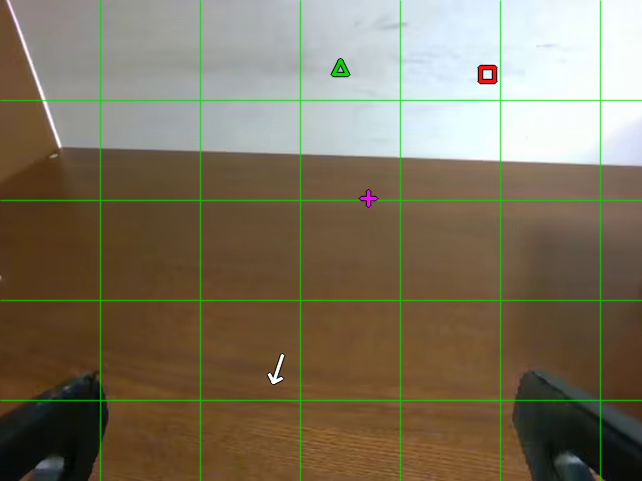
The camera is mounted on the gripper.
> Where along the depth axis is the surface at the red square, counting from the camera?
539 millimetres
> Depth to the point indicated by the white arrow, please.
302 millimetres
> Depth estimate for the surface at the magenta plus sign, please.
518 millimetres
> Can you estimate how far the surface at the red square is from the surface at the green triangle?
183 millimetres
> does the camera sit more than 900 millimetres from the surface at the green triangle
No
